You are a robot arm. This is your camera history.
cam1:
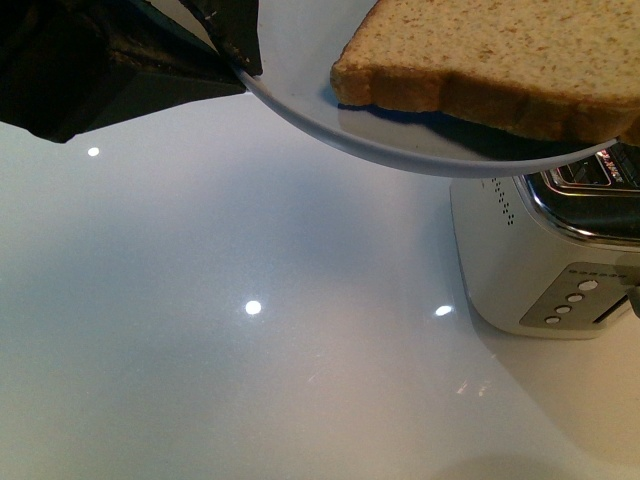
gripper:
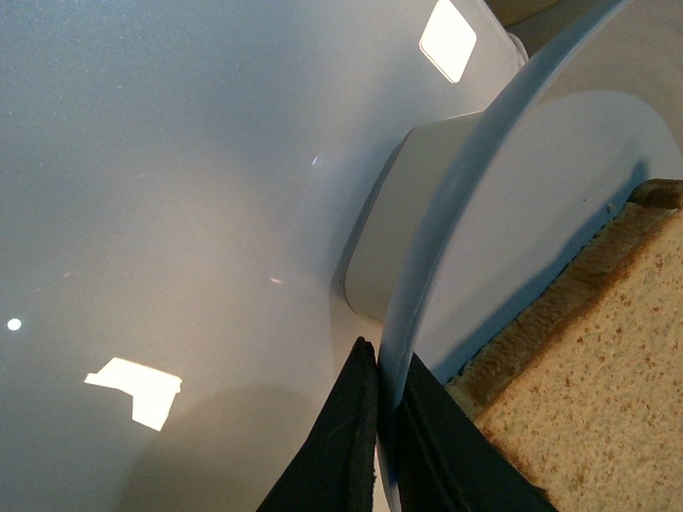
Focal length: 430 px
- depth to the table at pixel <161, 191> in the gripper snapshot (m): 0.358
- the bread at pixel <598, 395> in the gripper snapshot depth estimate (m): 0.133
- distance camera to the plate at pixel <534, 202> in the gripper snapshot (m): 0.125
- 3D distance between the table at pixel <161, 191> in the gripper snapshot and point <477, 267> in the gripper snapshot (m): 0.311
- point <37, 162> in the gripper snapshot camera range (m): 0.309
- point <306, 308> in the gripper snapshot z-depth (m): 0.440
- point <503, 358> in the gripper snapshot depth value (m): 0.124
